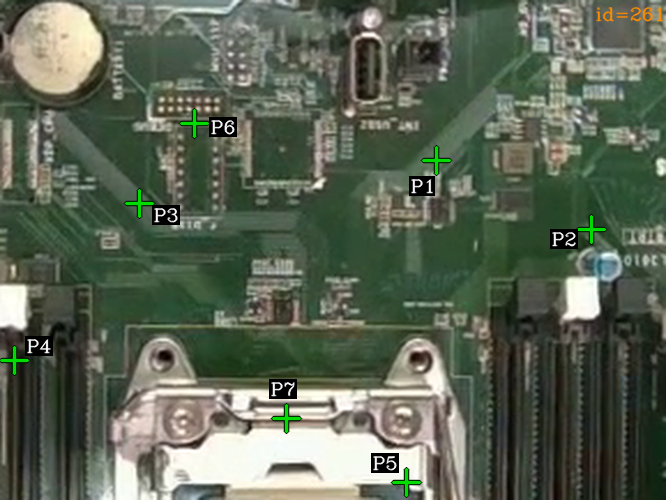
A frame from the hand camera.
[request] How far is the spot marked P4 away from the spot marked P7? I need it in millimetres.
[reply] 60 mm
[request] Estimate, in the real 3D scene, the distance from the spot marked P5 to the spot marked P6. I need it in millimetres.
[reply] 90 mm
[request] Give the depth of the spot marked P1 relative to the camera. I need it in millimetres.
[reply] 204 mm
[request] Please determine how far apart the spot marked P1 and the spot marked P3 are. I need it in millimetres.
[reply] 66 mm
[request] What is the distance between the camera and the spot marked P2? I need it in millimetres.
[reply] 208 mm
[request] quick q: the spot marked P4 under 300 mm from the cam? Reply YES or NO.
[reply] YES
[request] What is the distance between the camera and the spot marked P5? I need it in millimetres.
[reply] 197 mm
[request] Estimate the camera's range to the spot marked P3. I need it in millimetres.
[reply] 197 mm
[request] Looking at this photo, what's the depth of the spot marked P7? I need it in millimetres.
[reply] 196 mm
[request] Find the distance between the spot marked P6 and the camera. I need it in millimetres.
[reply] 198 mm
